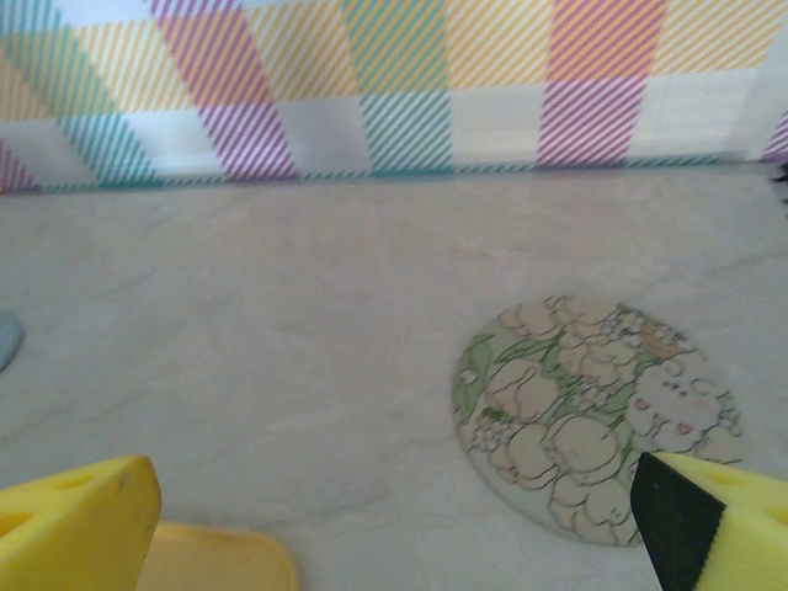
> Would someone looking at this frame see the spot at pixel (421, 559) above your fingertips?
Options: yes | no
no
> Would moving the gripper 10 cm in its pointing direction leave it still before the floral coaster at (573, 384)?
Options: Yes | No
Yes
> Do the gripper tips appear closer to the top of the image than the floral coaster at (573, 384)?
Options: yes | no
no
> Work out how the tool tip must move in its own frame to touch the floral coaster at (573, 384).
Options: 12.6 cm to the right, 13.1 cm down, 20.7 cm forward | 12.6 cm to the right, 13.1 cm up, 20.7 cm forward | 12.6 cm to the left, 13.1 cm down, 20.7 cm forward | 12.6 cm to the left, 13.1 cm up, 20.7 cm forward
12.6 cm to the right, 13.1 cm down, 20.7 cm forward
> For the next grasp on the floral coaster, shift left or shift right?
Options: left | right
right
